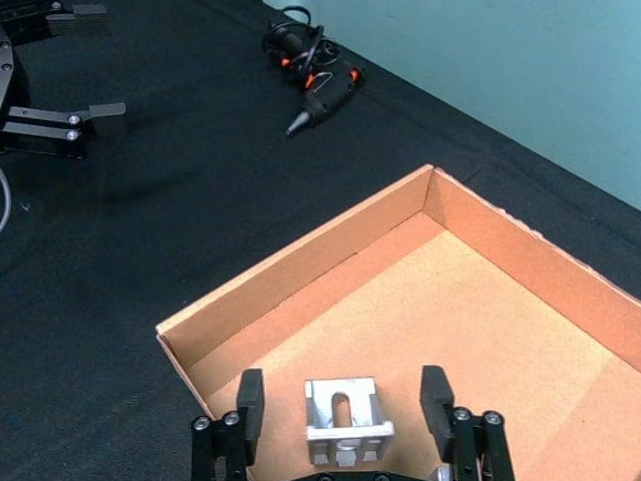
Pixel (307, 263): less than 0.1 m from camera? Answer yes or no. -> no
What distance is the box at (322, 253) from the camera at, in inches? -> 10.2 in
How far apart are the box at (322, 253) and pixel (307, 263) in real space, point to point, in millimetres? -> 12 mm
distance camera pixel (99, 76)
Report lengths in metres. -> 0.430 m
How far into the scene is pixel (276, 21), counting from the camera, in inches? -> 16.4 in
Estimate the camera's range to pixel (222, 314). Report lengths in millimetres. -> 227 mm
